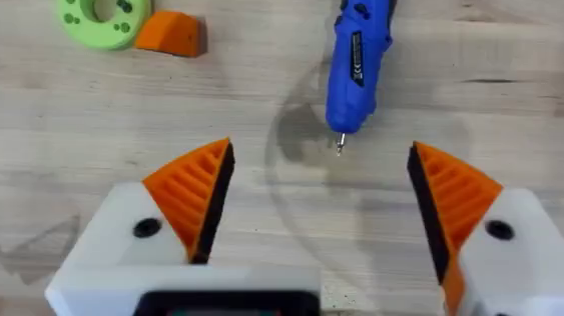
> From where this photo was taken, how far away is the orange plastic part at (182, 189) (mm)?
119 mm
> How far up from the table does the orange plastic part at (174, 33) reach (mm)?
87 mm
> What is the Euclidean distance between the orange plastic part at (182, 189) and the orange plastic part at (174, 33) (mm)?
240 mm
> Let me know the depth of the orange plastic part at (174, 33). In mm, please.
321 mm
